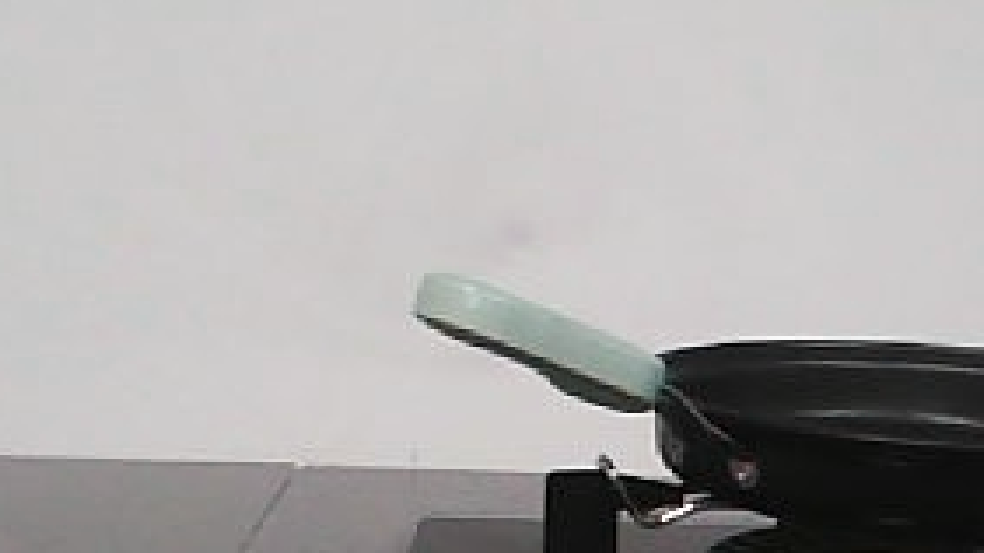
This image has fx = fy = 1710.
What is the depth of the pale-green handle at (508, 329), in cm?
40.5
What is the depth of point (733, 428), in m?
0.402
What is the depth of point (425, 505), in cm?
68.2
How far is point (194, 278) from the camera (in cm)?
71.9
